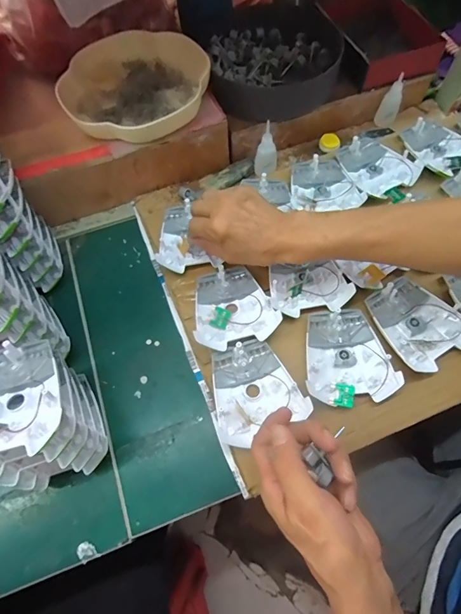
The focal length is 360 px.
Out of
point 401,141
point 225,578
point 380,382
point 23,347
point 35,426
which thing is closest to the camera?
point 35,426

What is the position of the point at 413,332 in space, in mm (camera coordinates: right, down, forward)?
(220, 31, 431)

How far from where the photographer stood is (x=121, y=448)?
40.2cm

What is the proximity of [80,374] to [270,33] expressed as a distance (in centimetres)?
60.5

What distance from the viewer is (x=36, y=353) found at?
350 millimetres

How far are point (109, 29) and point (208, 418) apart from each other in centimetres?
55.8

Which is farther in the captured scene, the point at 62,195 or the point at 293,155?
the point at 293,155

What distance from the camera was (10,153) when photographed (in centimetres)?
47.3

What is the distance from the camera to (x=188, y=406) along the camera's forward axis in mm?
417

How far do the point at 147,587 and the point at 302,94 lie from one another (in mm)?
721

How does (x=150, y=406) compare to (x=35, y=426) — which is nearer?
(x=35, y=426)

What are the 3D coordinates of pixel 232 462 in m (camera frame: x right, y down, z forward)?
(0.002, 0.168, 0.387)

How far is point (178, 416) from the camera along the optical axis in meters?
0.414

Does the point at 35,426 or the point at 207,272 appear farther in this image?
the point at 207,272

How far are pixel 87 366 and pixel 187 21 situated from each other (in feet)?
1.897

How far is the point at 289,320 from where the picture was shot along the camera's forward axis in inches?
17.24

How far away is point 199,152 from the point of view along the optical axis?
518 mm

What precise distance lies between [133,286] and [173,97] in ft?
0.883

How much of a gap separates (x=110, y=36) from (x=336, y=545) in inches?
25.71

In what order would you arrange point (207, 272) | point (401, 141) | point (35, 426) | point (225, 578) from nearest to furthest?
point (35, 426) → point (207, 272) → point (401, 141) → point (225, 578)

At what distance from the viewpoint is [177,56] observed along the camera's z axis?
19.74 inches

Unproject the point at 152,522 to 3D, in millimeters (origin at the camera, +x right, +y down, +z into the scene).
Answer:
(-79, 221, 365)

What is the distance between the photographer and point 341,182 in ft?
1.708
